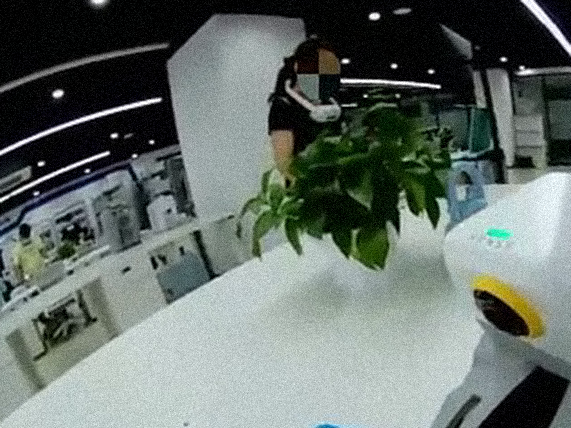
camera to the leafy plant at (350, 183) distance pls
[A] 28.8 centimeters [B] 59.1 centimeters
B
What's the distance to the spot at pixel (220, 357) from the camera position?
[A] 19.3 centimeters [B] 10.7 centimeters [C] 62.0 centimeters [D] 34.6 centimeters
C
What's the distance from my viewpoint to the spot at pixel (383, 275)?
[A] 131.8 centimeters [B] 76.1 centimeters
B
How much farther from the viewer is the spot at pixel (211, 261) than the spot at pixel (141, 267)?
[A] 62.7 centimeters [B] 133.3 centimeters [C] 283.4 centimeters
B
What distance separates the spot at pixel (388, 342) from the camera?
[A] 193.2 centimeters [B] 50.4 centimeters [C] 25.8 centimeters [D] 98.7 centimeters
B
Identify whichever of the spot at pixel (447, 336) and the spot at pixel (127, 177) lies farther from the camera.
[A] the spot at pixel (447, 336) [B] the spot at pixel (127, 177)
B
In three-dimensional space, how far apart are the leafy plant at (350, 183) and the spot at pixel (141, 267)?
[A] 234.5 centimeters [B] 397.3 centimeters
A
